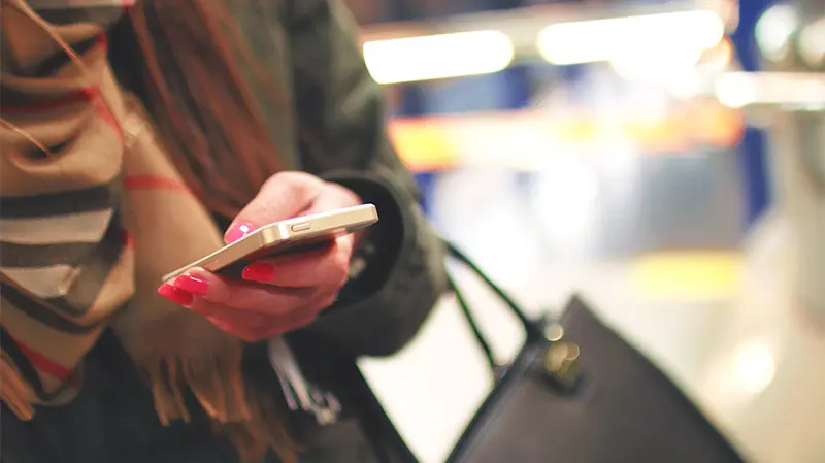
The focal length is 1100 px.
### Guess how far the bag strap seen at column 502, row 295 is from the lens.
~31 inches.

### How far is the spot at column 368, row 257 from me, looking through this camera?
~27 inches.

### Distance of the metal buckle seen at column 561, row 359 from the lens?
~30 inches.

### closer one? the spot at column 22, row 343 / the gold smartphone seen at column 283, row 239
The gold smartphone seen at column 283, row 239.

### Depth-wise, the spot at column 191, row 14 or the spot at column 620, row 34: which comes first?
The spot at column 191, row 14.

